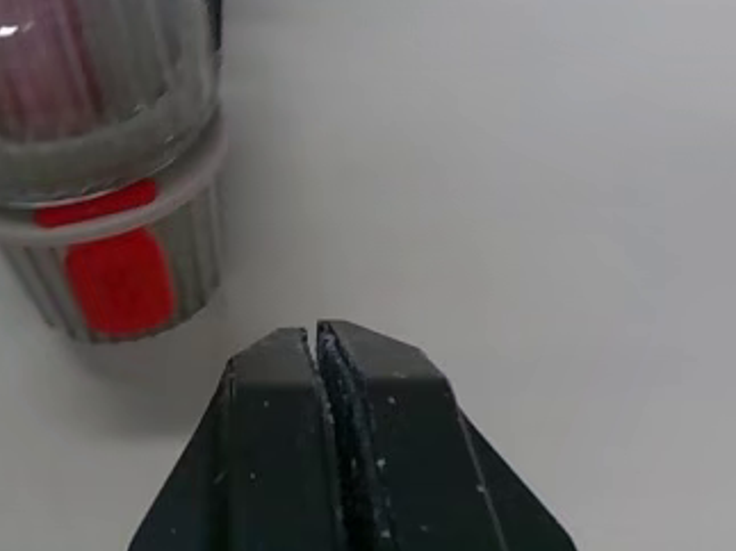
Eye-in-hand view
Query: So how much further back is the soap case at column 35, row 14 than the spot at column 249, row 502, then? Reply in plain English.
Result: 5.1 cm more distance.
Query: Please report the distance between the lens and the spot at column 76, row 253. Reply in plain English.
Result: The depth is 13.6 cm.
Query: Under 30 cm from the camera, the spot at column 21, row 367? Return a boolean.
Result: True
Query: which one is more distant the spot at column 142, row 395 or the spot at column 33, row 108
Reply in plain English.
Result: I think the spot at column 142, row 395.
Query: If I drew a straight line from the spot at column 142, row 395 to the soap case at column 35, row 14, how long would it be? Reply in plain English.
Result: I get 8.4 cm.
